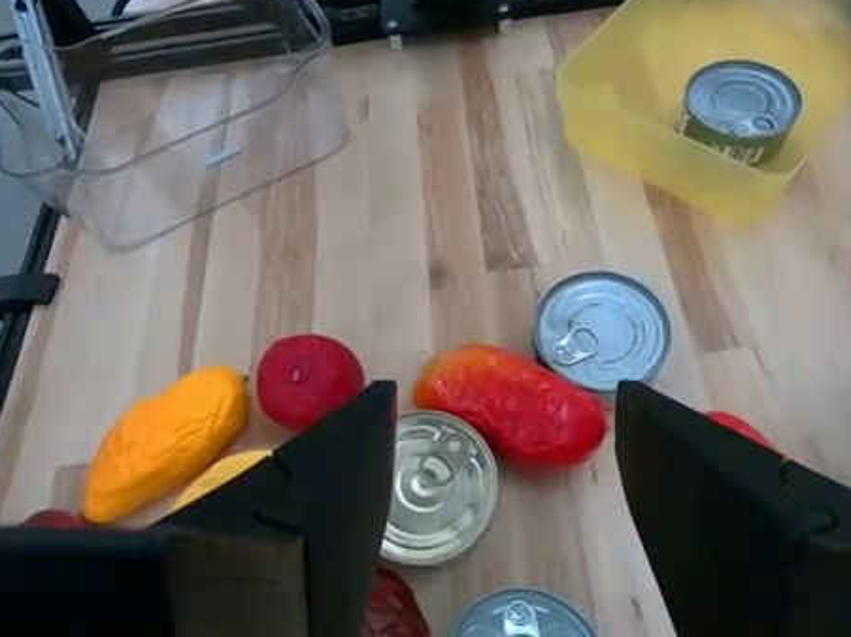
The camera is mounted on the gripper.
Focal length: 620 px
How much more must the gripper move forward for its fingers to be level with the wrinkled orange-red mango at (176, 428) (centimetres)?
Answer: roughly 22.6 centimetres
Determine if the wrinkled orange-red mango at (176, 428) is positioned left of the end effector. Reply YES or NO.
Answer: YES
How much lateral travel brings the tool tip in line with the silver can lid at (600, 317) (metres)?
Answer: right: 0.088 metres
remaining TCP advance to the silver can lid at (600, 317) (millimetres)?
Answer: roughly 276 millimetres
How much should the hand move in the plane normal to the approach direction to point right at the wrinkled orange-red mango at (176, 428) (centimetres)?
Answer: left: 17.8 centimetres and down: 14.7 centimetres
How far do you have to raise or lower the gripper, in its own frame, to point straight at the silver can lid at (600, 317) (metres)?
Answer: down: 0.094 metres
